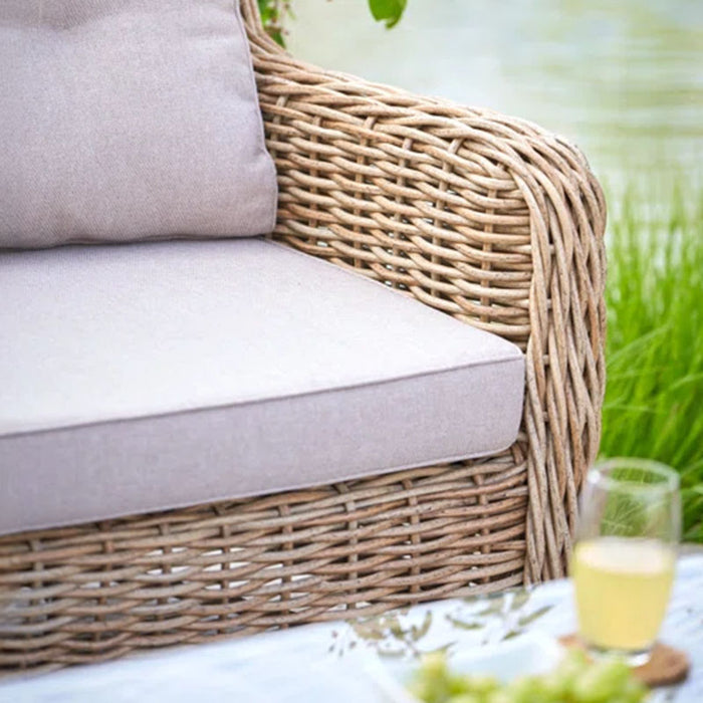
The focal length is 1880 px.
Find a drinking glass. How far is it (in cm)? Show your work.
Pixel: (625, 555)
Edges: (617, 652), (635, 459)
Apparent span = sqrt((635 - 617)^2 + (652 - 459)^2) = 194 px
Physical span ≈ 13.0 cm
Distance from the camera = focal length * physical span / apparent span = 1880 * 13.0 / 194 = 126.0 cm
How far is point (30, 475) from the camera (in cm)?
161.5
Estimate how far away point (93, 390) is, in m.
1.66
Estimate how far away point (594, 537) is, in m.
1.26
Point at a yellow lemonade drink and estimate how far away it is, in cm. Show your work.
Pixel: (622, 591)
Edges: (616, 649), (627, 537)
Apparent span = sqrt((627 - 616)^2 + (649 - 537)^2) = 113 px
Physical span ≈ 7.5 cm
Distance from the camera = focal length * physical span / apparent span = 1880 * 7.5 / 113 = 124.8 cm
